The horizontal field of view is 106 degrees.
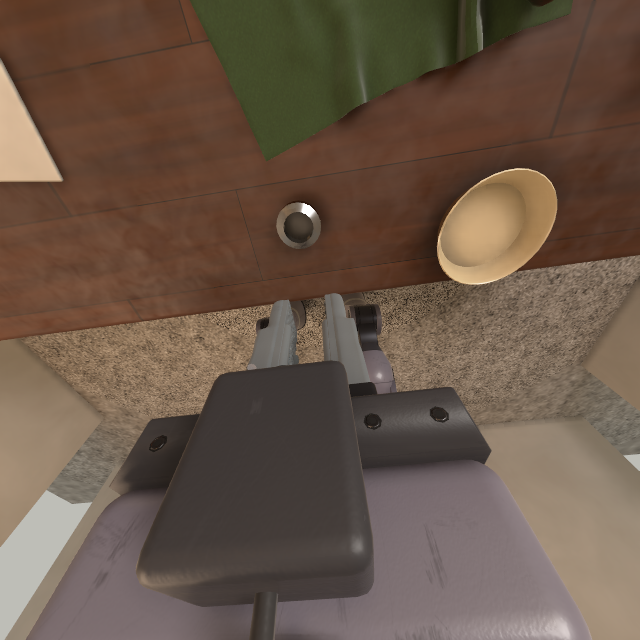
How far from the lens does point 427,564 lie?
0.136 feet

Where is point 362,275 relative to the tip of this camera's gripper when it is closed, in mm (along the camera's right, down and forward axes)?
(74, -68, 226)

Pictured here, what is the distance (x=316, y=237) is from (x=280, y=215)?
0.055m

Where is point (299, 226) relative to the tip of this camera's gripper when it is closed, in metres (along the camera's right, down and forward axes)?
(-0.022, -0.127, 0.176)

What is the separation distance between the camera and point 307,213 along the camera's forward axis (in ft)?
1.017

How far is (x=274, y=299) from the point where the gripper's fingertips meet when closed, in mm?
259

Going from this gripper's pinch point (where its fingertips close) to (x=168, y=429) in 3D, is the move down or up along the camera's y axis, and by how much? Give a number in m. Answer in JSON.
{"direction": "down", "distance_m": 0.036}

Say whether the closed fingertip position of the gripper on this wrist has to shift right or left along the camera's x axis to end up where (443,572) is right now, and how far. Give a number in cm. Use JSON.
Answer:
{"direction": "right", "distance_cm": 2.7}

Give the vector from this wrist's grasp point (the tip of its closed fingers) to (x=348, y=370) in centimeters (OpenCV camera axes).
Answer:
(1.8, 2.3, -6.4)

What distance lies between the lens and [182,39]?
238mm

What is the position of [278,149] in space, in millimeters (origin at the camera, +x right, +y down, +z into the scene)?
(-50, -204, 288)

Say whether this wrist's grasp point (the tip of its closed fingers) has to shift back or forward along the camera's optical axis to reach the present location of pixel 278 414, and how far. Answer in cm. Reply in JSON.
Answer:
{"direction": "back", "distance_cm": 11.2}

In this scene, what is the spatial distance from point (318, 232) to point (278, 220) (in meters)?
0.055

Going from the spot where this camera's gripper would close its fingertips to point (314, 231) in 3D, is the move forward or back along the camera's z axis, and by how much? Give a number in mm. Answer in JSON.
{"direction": "forward", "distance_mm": 165}

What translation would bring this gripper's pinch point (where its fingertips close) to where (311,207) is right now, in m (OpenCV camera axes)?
(-0.004, -0.142, 0.153)

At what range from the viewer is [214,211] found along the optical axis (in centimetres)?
32.6

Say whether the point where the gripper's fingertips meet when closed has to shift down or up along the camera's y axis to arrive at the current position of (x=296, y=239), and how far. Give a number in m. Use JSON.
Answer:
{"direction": "up", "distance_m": 0.112}

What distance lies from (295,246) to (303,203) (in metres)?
0.056

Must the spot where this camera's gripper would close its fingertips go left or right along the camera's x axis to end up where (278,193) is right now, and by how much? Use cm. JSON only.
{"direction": "left", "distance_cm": 4.8}

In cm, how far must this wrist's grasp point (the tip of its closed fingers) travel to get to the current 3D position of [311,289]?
24.3
